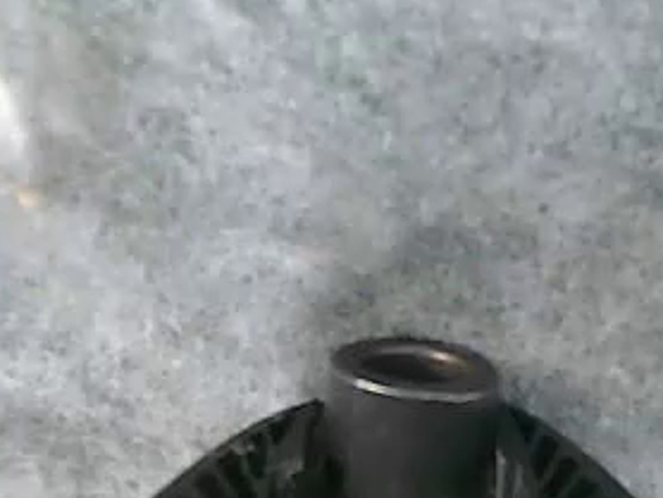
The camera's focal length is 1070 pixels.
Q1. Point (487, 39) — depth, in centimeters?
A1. Estimated at 10.6 cm.

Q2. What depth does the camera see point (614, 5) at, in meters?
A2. It's roughly 0.103 m from the lens.

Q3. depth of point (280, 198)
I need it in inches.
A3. 4.5 in or so.

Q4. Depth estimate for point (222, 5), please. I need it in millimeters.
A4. Estimated at 108 mm.

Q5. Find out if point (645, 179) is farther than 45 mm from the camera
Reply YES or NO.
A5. YES

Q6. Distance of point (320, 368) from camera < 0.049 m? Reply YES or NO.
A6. NO

